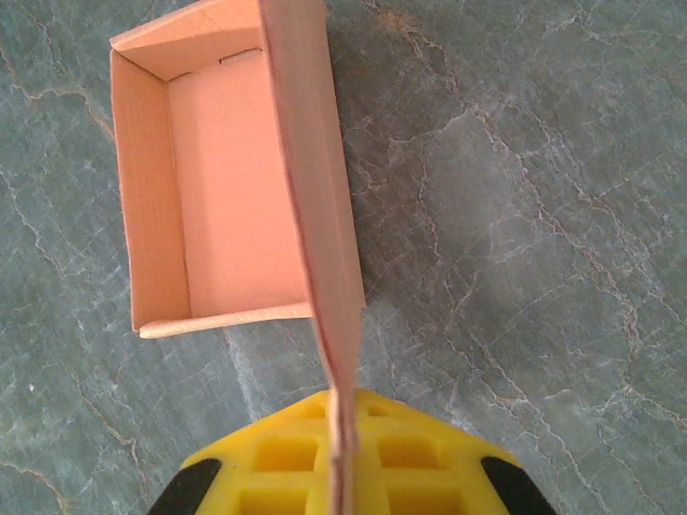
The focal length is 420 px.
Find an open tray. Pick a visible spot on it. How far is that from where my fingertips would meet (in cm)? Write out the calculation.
Where the fingertips would meet: pixel (349, 411), depth ≈ 9.3 cm
Open tray: pixel (237, 182), depth ≈ 22.7 cm
Ahead = object depth − fingertip depth = 22.7 − 9.3 = 13.4 cm
Right of the fingertips ≈ -6.0 cm
Down from the fingertips ≈ -7.4 cm
Total distance = √(ahead² + right² + down²) = √(13.4² + (-6.0)² + (-7.4)²) = 16.4 cm
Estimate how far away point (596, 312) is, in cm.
18.8
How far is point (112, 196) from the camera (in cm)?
25.3
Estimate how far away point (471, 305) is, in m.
0.20
